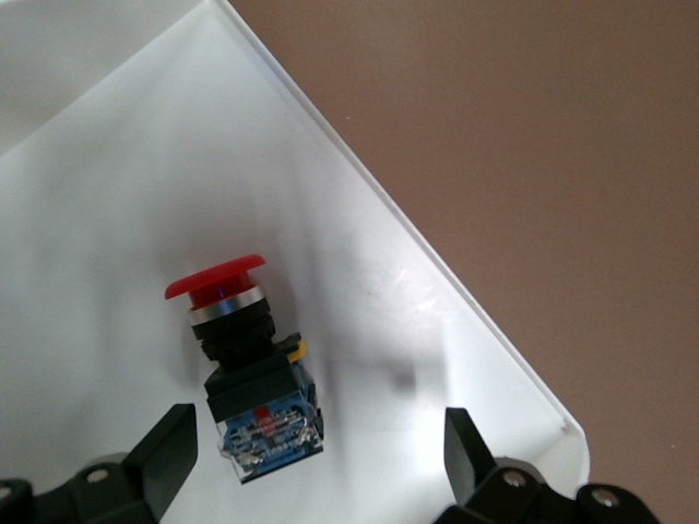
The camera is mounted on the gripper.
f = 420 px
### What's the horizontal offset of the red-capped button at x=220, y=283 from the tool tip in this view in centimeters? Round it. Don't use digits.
four centimetres to the left

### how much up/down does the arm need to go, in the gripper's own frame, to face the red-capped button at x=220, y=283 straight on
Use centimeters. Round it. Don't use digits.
five centimetres up

